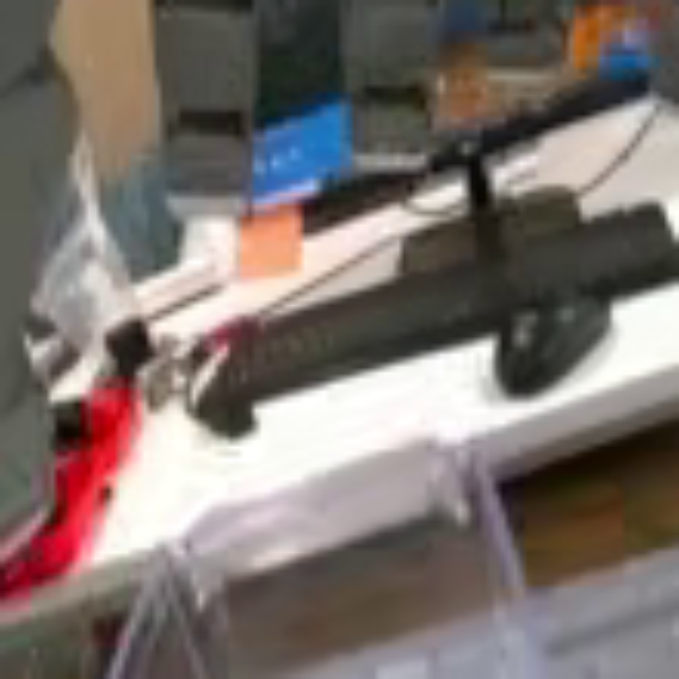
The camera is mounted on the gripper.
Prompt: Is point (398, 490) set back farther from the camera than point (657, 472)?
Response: Nope.

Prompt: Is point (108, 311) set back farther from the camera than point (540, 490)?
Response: Nope.

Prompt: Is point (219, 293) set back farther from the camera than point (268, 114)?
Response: Yep.

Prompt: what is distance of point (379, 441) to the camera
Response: About 63.1 cm.

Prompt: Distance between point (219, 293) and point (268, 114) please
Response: About 32.3 cm.

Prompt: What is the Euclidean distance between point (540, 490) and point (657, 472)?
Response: About 26.6 cm.

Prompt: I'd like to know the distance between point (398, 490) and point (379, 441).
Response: About 37.5 cm.

